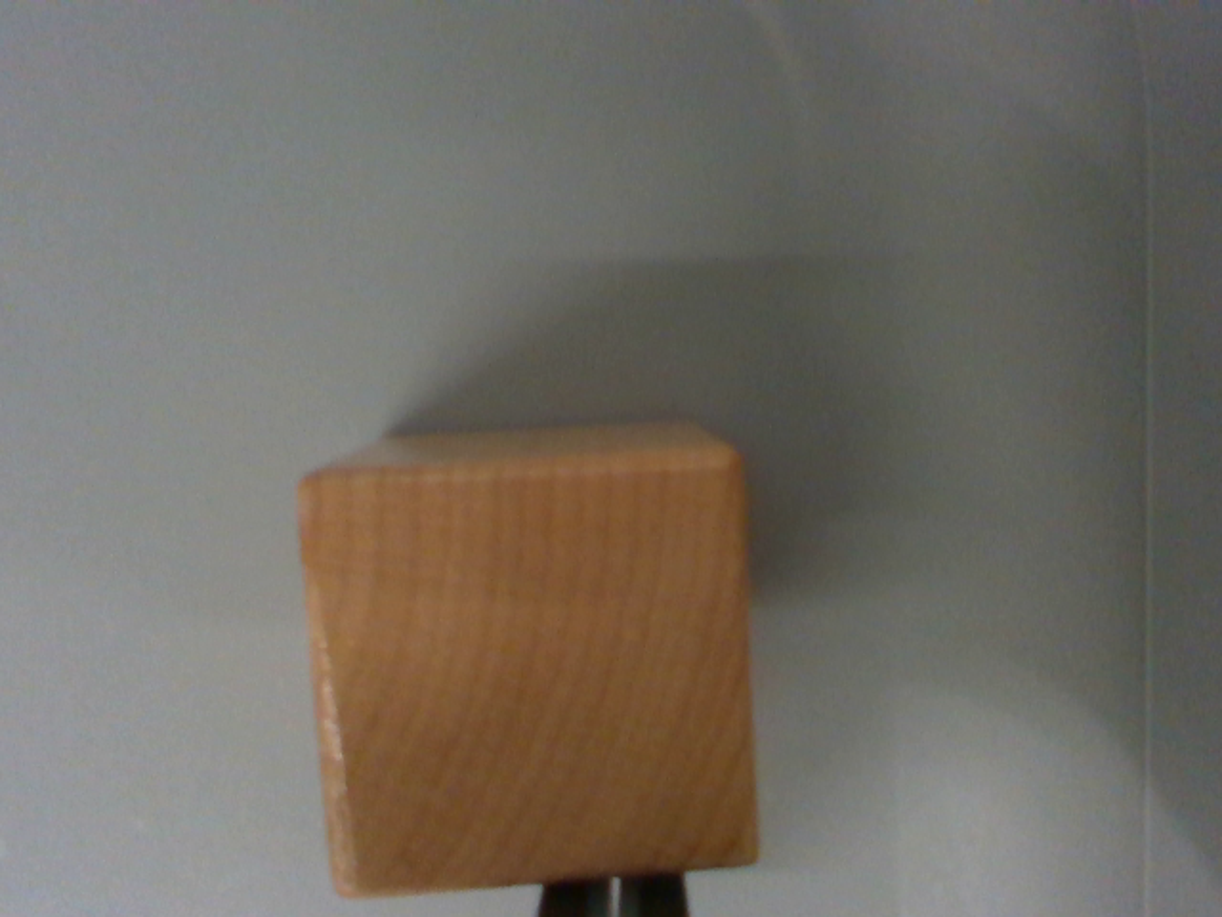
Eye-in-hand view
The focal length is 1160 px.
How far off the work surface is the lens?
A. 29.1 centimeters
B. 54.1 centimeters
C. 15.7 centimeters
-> C.
